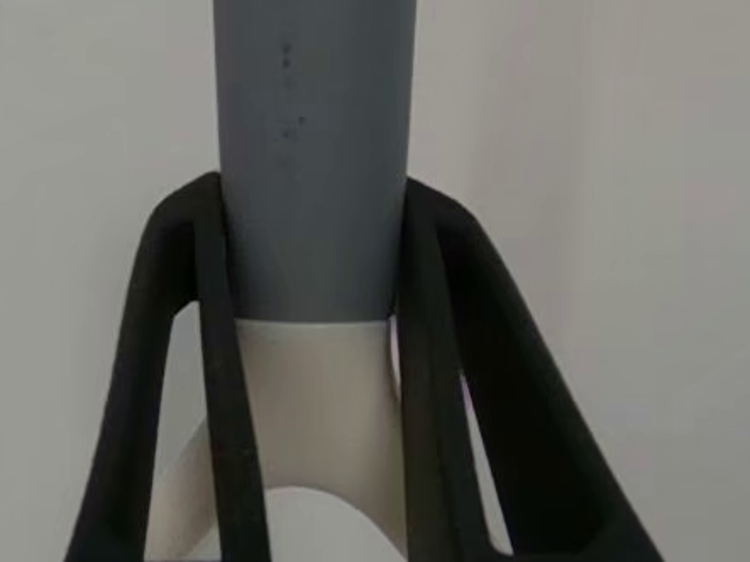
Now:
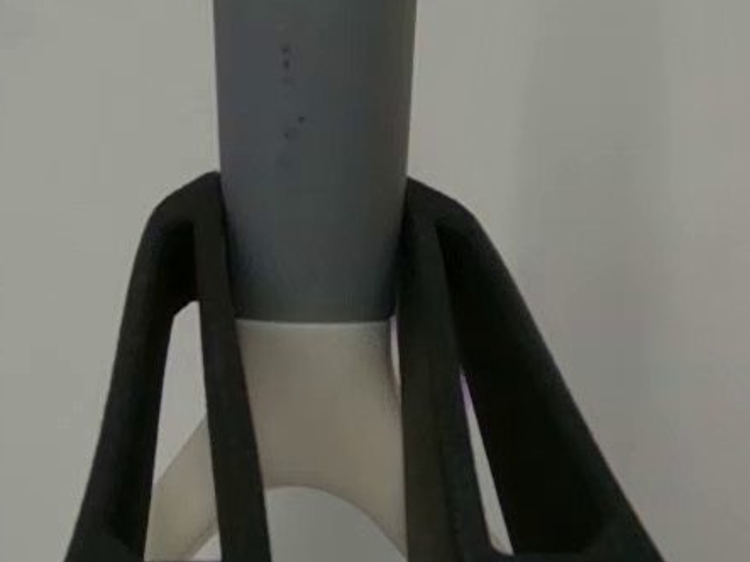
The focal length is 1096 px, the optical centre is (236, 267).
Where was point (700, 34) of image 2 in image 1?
out of view
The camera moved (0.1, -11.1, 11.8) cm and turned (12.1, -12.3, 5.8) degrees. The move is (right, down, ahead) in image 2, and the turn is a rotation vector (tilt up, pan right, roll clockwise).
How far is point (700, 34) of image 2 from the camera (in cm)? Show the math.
Same point in image 1: out of view, so can't triangulate
Estimated depth ~ 19.2 cm
